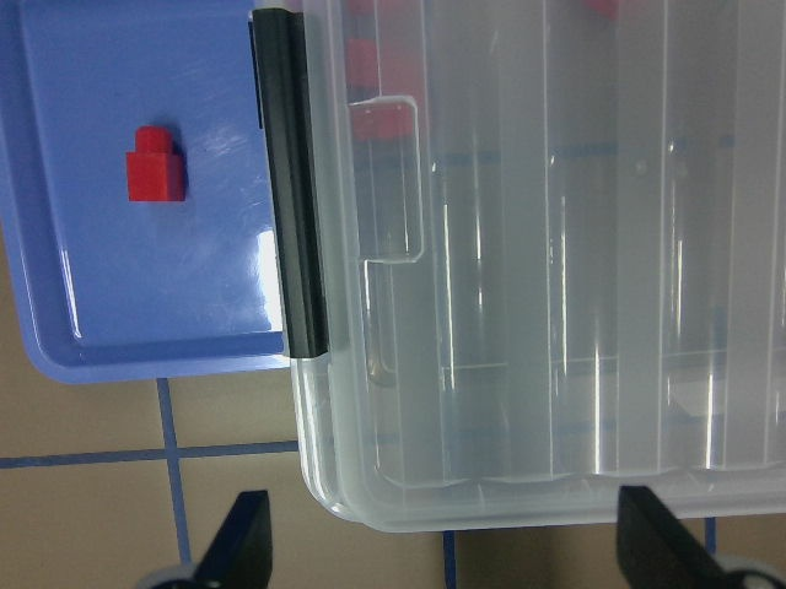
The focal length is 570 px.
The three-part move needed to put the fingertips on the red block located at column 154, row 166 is 196 millimeters left, 124 millimeters up and 281 millimeters forward.
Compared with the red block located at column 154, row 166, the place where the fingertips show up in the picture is lower.
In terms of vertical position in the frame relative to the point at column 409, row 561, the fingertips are further up.
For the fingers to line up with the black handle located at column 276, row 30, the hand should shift 71 millimeters left.
